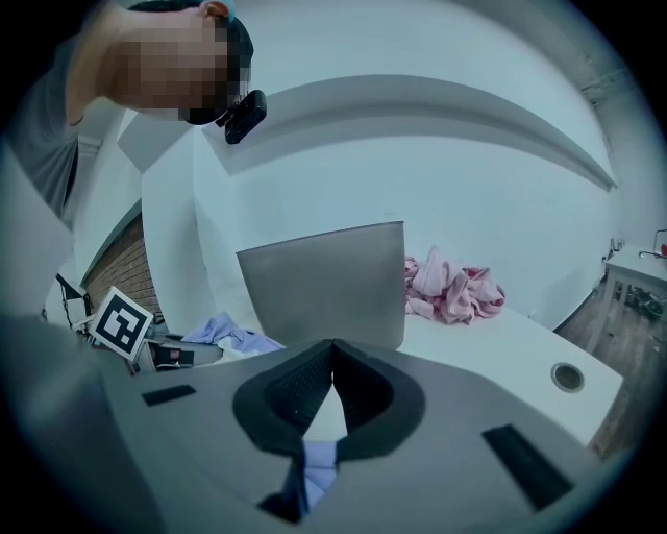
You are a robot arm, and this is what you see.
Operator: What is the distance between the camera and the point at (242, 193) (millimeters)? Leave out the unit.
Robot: 536
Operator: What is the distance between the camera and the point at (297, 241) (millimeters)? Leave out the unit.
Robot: 251
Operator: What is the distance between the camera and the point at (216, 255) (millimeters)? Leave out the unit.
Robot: 437
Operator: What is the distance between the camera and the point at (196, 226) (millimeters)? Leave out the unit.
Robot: 371
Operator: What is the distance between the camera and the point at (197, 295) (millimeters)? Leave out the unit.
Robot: 354
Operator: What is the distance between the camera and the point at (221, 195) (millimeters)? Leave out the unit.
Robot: 477
